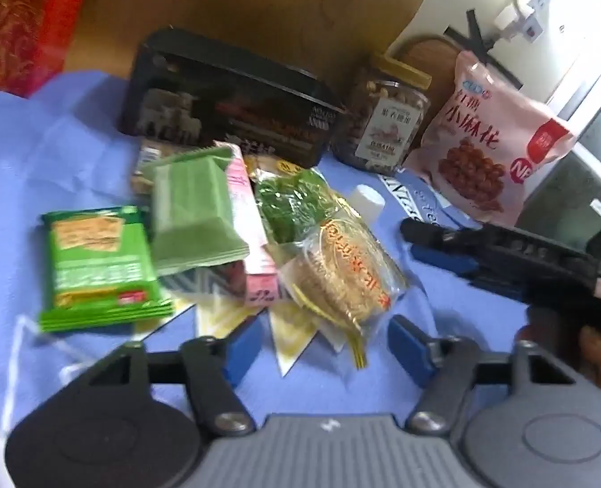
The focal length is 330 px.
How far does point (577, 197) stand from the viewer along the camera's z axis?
18.13 inches

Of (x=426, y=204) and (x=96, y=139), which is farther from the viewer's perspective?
(x=426, y=204)

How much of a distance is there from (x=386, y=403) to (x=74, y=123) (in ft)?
0.945

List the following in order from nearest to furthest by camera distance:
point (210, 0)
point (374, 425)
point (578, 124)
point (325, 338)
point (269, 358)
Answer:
1. point (374, 425)
2. point (269, 358)
3. point (325, 338)
4. point (210, 0)
5. point (578, 124)

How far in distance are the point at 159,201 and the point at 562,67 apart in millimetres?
743

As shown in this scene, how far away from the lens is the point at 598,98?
0.402 meters

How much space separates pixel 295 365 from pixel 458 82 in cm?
46.2

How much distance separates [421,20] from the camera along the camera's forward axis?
1.212 ft

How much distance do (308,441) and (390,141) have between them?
387mm

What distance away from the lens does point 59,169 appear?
0.165m

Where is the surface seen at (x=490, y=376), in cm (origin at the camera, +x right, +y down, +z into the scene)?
(5.4, 3.8, 7.9)

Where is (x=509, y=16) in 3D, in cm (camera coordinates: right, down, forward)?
(30.6, -35.0, 33.8)

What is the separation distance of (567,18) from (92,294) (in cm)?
77.7

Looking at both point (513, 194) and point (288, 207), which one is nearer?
point (288, 207)

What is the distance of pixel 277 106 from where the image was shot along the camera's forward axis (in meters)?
0.243

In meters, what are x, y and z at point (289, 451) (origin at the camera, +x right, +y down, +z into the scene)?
(-0.003, 0.038, 0.053)

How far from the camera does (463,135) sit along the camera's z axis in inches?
16.67

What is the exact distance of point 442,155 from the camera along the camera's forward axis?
454mm

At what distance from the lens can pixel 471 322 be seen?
25.1 centimetres

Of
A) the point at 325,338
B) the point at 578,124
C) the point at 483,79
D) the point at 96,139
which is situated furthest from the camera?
the point at 578,124

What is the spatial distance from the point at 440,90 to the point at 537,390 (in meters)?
0.494

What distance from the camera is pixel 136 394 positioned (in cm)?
6.4
